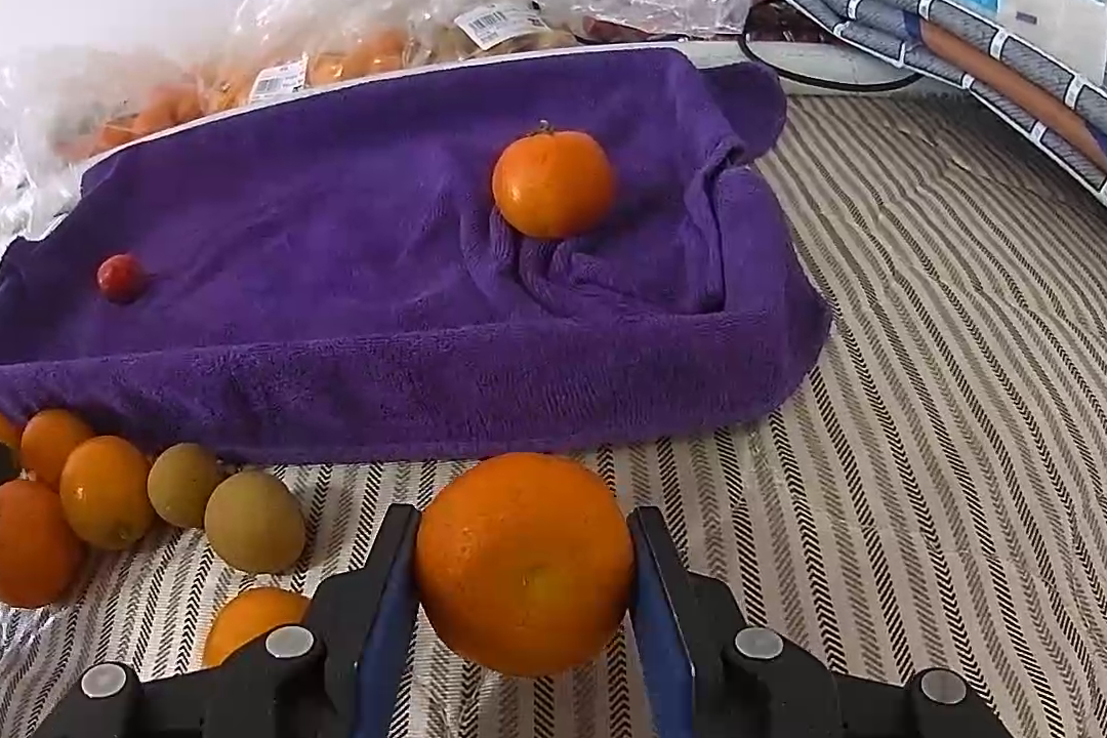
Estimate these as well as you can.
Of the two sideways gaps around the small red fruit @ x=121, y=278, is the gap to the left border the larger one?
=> No.
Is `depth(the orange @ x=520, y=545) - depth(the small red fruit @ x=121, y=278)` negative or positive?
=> Negative.
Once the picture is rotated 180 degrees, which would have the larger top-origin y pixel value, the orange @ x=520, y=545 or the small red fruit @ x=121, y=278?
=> The small red fruit.
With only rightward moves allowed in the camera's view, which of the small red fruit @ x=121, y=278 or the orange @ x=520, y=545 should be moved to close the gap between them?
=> The small red fruit.
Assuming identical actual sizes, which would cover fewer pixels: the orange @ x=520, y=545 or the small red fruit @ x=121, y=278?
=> The small red fruit.
